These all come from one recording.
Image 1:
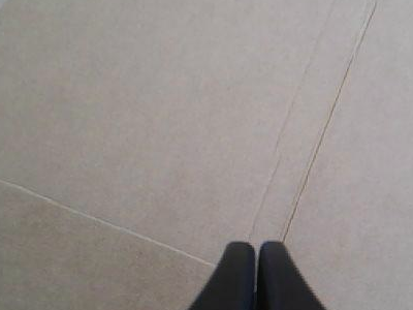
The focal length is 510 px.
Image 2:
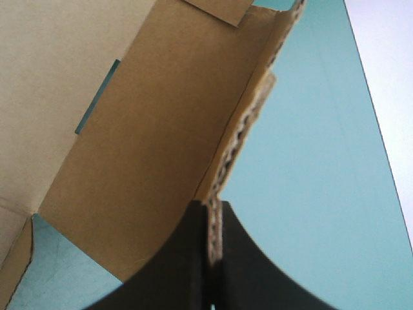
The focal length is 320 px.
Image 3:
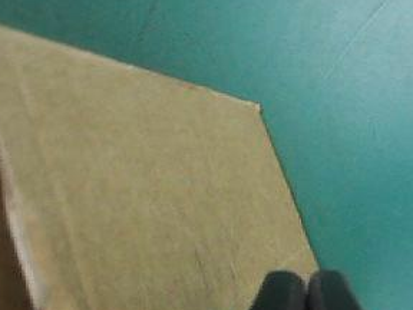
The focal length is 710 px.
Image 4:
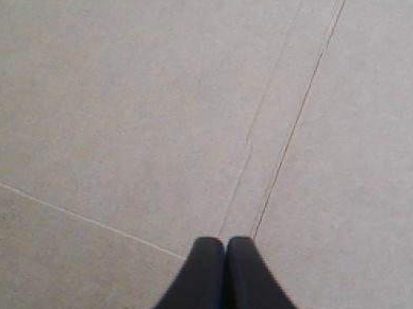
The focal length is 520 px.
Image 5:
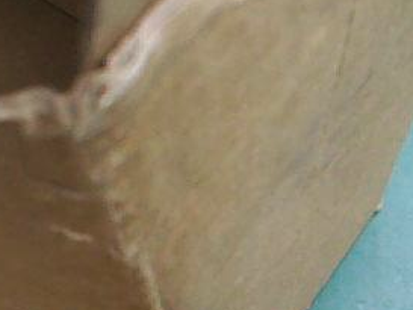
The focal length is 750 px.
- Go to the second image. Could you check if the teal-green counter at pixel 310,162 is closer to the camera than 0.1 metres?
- no
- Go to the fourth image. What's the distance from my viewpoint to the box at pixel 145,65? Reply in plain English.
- Its depth is about 0.274 metres.
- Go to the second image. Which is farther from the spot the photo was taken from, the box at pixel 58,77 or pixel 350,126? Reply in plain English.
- Pixel 350,126 is further.
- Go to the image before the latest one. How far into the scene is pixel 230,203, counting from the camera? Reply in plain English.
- The camera is 0.262 metres from pixel 230,203.
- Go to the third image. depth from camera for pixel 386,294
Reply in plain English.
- It's about 0.258 metres away.
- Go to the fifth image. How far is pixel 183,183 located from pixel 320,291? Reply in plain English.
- About 0.158 metres.
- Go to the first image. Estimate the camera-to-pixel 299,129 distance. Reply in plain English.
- Its depth is about 0.264 metres.
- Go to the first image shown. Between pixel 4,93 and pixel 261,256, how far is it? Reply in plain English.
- Close to 0.200 metres.
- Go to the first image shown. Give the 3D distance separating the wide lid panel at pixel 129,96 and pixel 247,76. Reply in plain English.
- ~0.062 metres
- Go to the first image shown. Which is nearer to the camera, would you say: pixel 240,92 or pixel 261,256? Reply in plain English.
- I'd say pixel 261,256.
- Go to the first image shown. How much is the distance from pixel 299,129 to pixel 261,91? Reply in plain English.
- Close to 0.028 metres.
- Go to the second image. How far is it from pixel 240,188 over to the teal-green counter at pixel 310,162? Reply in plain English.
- About 0.086 metres.
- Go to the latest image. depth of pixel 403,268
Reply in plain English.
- Depth: 0.240 metres.
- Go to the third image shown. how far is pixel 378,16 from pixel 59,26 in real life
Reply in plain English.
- They're about 0.126 metres apart.
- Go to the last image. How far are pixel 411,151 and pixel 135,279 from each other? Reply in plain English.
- It's about 0.182 metres.
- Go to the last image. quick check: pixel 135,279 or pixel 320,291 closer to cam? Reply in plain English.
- The closer one is pixel 135,279.
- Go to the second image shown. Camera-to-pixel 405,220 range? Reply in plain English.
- I'd estimate 0.390 metres.
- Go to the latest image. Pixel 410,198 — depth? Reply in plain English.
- About 0.251 metres from the camera.
